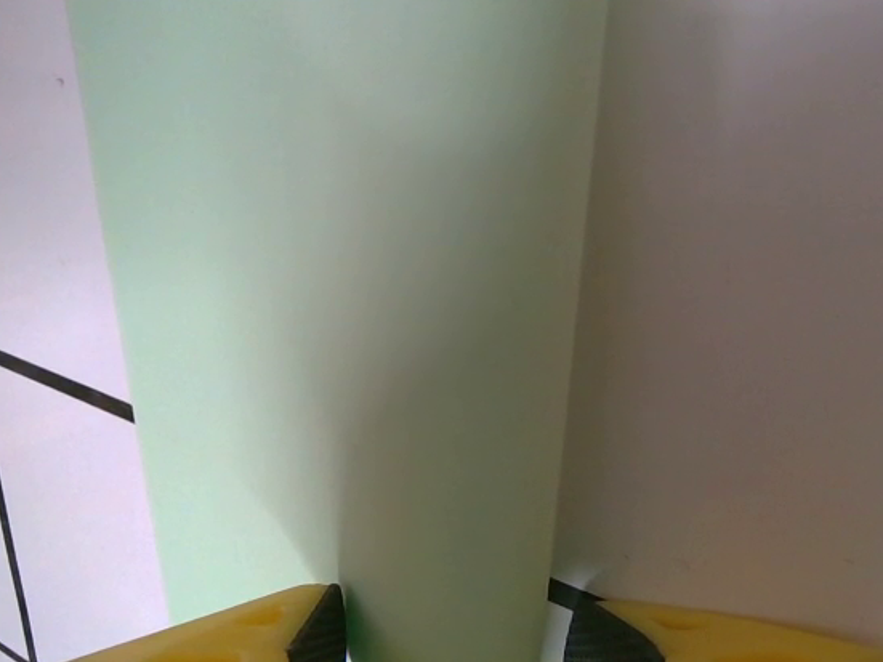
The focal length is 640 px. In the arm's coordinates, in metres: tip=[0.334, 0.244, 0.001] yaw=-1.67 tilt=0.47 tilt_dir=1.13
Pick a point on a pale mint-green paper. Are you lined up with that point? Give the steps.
Pale mint-green paper: pixel (340, 172)
Where the gripper would land: (476, 614)
Error right in the image ≈ -0.014 m
Error up in the image ≈ 0.062 m
Image right, in the arm's axes = (cos(yaw), sin(yaw)) = (cos(-1.67), sin(-1.67)) = (-0.099, -0.995)
Image up, in the arm's axes = (-sin(yaw), cos(yaw)) = (0.995, -0.099)
Move = error right × image right + error up × image up = -0.014 × (-0.099, -0.995) + 0.062 × (0.995, -0.099) = (0.063, 0.008) m
Goal = tip + move = (0.334, 0.244) + (0.063, 0.008) = (0.397, 0.252) m
Length of the move = √(0.063² + 0.008²) = 0.064 m
Lined up (within 0.02 m)? 0.064 ≥ 0.02, so no
